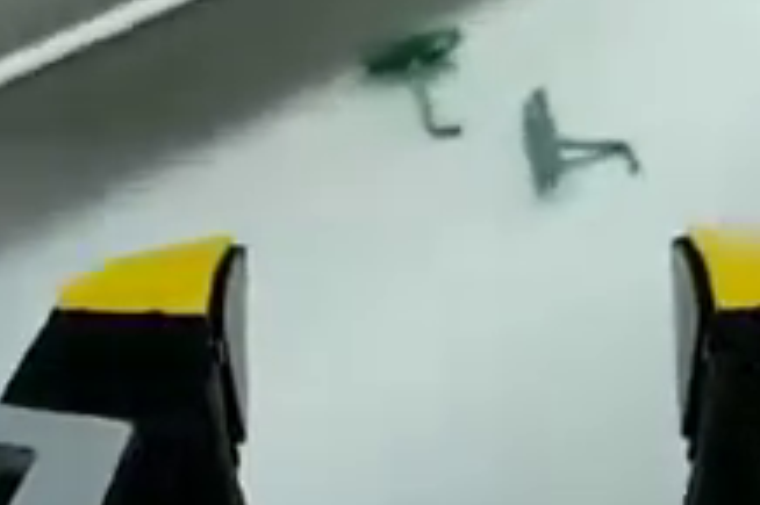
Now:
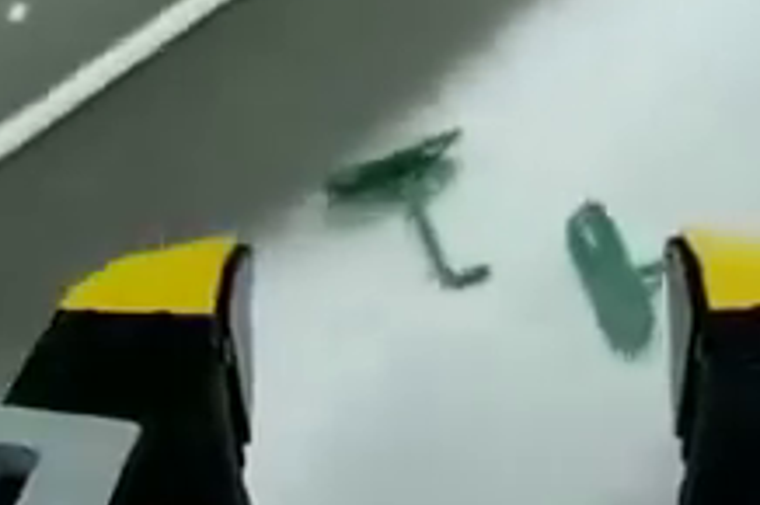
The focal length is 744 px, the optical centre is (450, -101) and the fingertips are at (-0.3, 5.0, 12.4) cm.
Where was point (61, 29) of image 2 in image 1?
out of view
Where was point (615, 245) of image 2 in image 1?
[548, 118]
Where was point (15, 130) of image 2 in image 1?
[112, 21]
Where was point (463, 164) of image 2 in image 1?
[460, 61]
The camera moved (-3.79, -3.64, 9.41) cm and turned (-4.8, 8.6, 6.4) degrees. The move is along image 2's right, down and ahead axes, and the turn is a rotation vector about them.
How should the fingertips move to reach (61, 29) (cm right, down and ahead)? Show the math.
Same point in image 1: out of view, so can't triangulate
Estimated depth ≈ 20.8 cm
Right of the camera ≈ -12.2 cm
Down from the camera ≈ 4.1 cm
From the fingertips = (right, down, depth) − fingertips = (-12.2, 4.1, 20.8) − (-0.3, 5.0, 12.4) = (-11.9, -0.9, 8.4) cm
Between the fingers? no
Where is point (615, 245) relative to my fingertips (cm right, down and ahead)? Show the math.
Same point in image 1: (548, 118)
Lens distortion: too large to triangulate
Estimated depth ≈ 19.0 cm
Right of the camera ≈ 4.7 cm
Down from the camera ≈ 9.8 cm
From the fingertips = (right, down, depth) − fingertips = (4.7, 9.8, 19.0) − (-0.3, 5.0, 12.4) = (5.0, 4.8, 6.6) cm
Between the fingers? no
